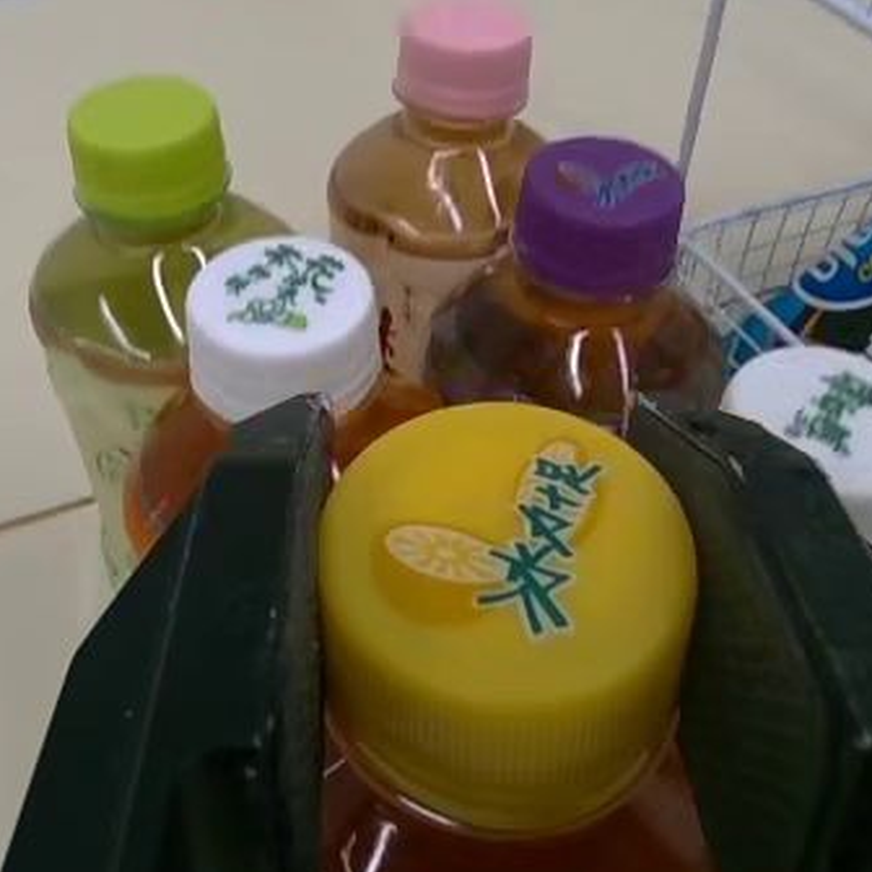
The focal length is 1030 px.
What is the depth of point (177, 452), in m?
0.173
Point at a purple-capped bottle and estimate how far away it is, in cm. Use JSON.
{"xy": [577, 325], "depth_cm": 18.6}
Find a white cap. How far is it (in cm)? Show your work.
Location: (281, 307)
Edge pixels: (191, 335), (377, 318)
Span in pixels = √((377 − 191)² + (335 − 318)²) = 187 px
Physical span ≈ 2.8 cm
Depth = focal length × physical span / span in pixels = 1030 × 2.8 / 187 = 15.4 cm
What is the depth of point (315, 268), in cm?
16.0
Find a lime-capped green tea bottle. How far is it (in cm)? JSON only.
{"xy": [144, 133], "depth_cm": 19.4}
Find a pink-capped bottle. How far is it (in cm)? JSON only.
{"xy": [421, 190], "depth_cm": 23.7}
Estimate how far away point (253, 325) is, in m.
0.151
